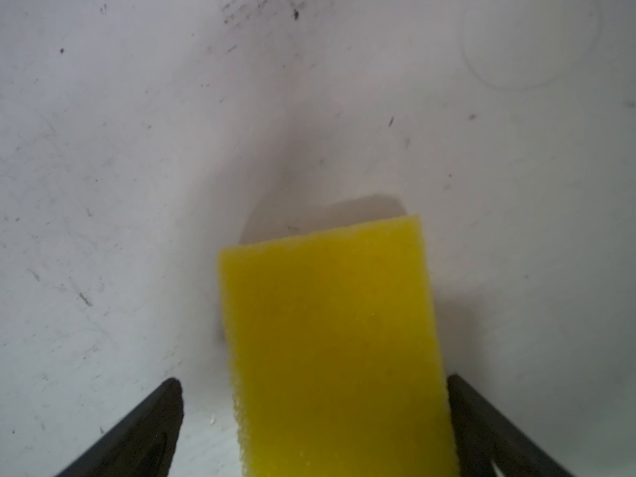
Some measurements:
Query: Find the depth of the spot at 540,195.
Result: 0.088 m.
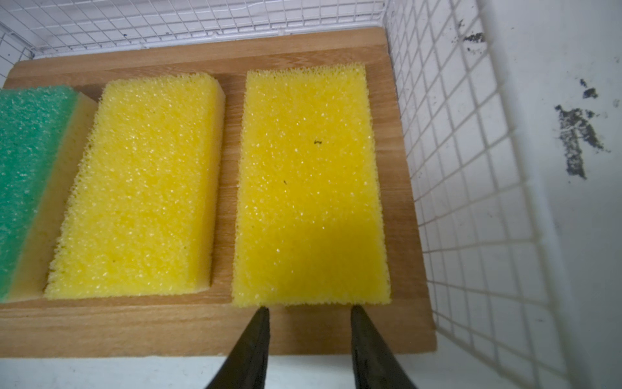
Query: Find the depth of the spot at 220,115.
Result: 0.137 m.
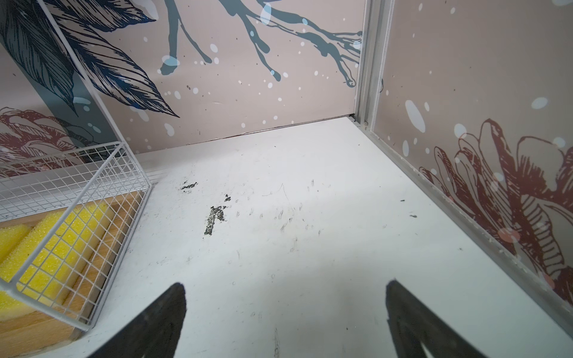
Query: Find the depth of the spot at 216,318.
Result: 0.182 m.
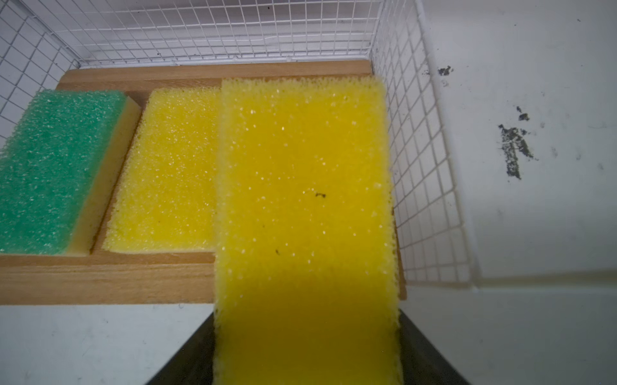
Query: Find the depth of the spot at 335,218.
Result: 0.079 m.
